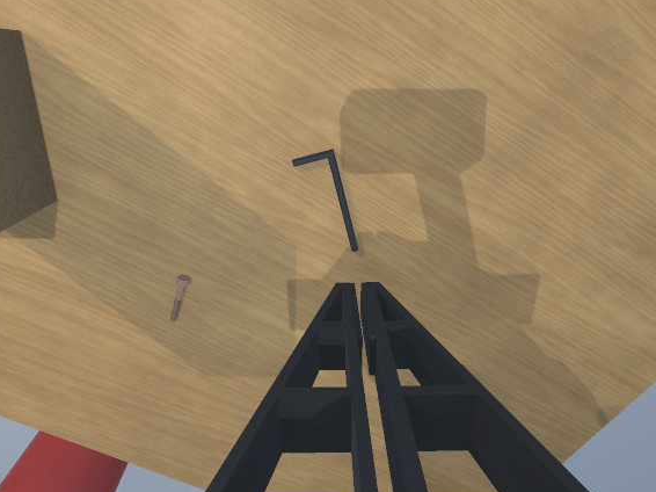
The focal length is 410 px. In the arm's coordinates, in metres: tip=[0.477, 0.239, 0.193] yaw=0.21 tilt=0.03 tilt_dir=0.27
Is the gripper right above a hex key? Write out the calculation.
Hex key: at (337, 187)
Going straight down, the gripper lands at: (334, 193)
Error right in the image ≈ 0.001 m
Error up in the image ≈ 0.004 m
Image right, in the arm's axes = (cos(yaw), sin(yaw)) = (cos(0.21), sin(0.21)) = (0.978, 0.208)
Image up, in the arm's axes = (-sin(yaw), cos(yaw)) = (-0.208, 0.978)
Move = error right · image right + error up · image up = 0.001 · (0.978, 0.208) + 0.004 · (-0.208, 0.978) = (0.000, 0.004) m
New position = tip + move = (0.477, 0.239) + (0.000, 0.004) = (0.477, 0.243) m
Distance to move = √(0.000² + 0.004²) = 0.004 m
Lined up (within 0.02 m)? 0.004 < 0.02, so yes
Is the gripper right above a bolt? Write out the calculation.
Bolt: at (182, 284)
Going straight down, the gripper lands at: (334, 193)
Error right in the image ≈ -0.093 m
Error up in the image ≈ -0.053 m
Image right, in the arm's axes = (cos(yaw), sin(yaw)) = (cos(0.21), sin(0.21)) = (0.978, 0.208)
Image up, in the arm's axes = (-sin(yaw), cos(yaw)) = (-0.208, 0.978)
Move = error right · image right + error up · image up = -0.093 · (0.978, 0.208) + (-0.053) · (-0.208, 0.978) = (-0.080, -0.071) m
New position = tip + move = (0.477, 0.239) + (-0.080, -0.071) = (0.397, 0.168) m
Distance to move = √((-0.080)² + (-0.071)²) = 0.107 m
Lined up (within 0.02 m)? 0.107 ≥ 0.02, so no
